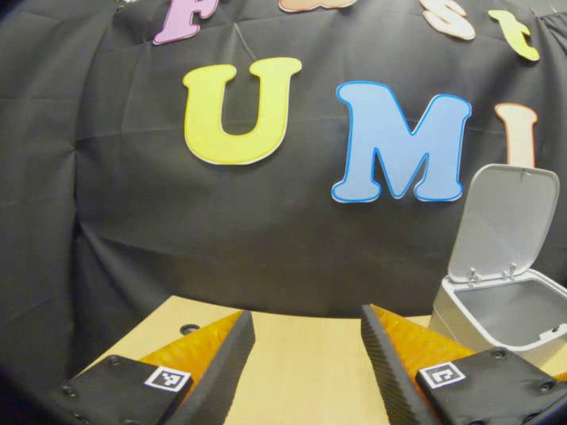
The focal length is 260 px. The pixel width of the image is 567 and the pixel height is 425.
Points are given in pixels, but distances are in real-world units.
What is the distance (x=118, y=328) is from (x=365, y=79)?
1.35 m

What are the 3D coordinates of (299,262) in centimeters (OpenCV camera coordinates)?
(4.1, 14.8, 64.5)

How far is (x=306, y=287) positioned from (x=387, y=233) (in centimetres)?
26.9

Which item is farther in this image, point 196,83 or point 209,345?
point 196,83

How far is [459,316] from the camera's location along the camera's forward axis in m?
0.25

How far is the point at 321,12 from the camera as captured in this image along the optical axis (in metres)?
0.51

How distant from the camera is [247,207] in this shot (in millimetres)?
636

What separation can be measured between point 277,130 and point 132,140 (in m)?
0.46

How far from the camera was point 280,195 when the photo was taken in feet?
2.03

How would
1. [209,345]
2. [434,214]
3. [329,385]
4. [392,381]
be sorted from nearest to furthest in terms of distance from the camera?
[392,381] → [209,345] → [329,385] → [434,214]

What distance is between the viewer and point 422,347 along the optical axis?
0.08 m

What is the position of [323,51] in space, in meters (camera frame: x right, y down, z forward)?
(0.097, -0.483, 0.536)

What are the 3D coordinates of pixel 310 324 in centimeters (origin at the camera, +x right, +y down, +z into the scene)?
(7.2, 36.7, 65.9)

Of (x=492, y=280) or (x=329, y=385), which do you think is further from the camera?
(x=329, y=385)

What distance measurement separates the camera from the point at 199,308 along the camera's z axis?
733 millimetres

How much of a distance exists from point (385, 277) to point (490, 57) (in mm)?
850

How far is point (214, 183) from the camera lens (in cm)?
63.6

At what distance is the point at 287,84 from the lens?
567 millimetres

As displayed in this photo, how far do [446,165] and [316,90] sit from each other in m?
0.40

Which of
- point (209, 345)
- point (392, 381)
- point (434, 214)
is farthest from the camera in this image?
point (434, 214)

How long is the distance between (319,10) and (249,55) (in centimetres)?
27.0

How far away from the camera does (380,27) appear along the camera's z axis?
0.49 meters

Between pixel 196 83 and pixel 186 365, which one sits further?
pixel 196 83
